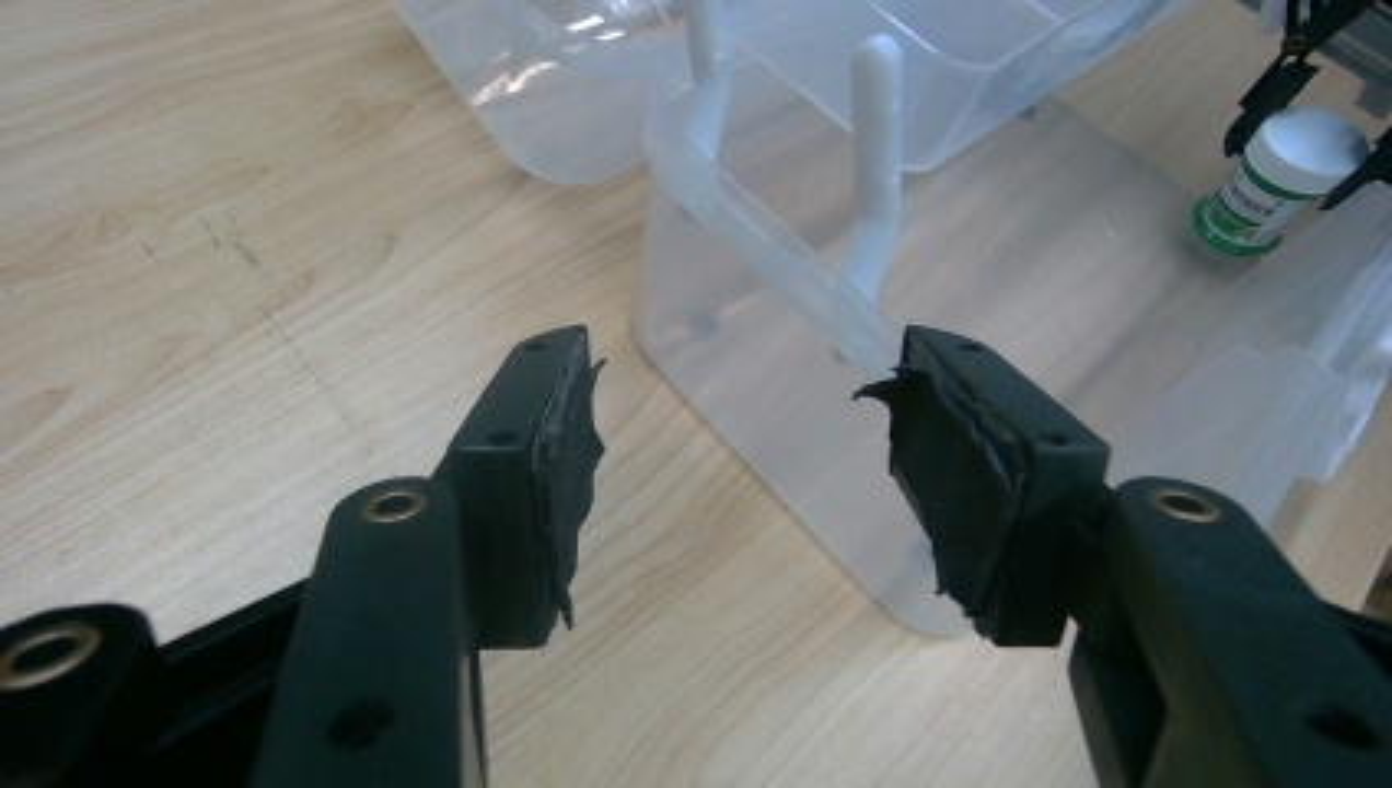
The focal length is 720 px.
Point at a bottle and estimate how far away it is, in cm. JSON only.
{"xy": [1308, 149], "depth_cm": 30.4}
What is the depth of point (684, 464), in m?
0.254
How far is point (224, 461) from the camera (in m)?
0.228
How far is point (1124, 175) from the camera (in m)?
0.381
